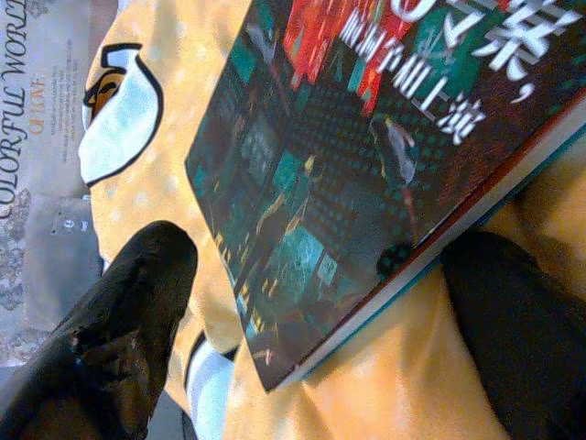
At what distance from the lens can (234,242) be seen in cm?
17.4

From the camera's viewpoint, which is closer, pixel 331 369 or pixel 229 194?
pixel 331 369

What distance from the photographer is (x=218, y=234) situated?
191mm

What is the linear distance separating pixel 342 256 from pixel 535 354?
5.2cm

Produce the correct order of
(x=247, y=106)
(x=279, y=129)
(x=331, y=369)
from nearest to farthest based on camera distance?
(x=331, y=369), (x=279, y=129), (x=247, y=106)

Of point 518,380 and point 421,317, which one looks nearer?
point 518,380

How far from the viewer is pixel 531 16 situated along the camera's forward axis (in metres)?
0.067

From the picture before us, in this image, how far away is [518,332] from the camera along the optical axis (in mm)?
70

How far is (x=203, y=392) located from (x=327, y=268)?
4.48 inches

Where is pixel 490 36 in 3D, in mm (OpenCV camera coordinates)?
(39, -35, 73)

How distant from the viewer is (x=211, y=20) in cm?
22.0

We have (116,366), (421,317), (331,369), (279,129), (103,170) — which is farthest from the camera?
(103,170)

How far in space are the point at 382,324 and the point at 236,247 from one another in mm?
87

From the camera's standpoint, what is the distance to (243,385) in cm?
15.2

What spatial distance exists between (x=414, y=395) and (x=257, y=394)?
68 millimetres

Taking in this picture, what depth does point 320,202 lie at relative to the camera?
0.118 metres

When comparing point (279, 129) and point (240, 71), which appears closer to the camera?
point (279, 129)

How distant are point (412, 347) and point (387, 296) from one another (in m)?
0.014

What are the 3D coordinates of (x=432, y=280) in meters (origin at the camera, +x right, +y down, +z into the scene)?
(0.036, 0.016, 0.096)

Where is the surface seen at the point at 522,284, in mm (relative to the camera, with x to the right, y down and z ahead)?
(45, 13, 73)

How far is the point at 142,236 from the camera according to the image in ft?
0.283

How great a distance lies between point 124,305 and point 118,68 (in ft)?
0.952

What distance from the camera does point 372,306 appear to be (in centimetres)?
10.1
